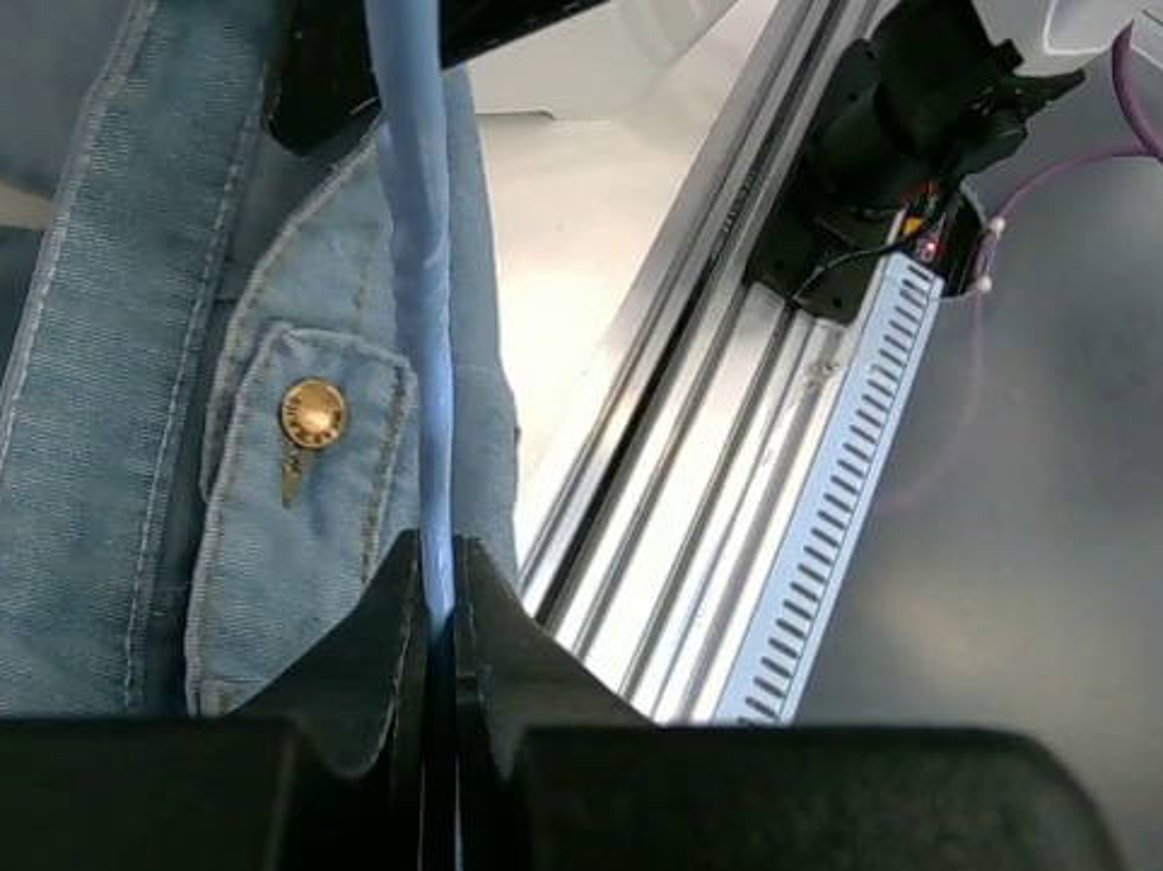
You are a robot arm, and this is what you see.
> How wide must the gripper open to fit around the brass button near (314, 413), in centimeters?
Approximately 1.5 centimeters.
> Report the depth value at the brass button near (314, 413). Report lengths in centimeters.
Estimated at 21.8 centimeters.
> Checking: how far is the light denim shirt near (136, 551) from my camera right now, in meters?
Roughly 0.209 meters.
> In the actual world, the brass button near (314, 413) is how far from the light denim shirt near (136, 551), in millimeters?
Roughly 50 millimeters in a straight line.
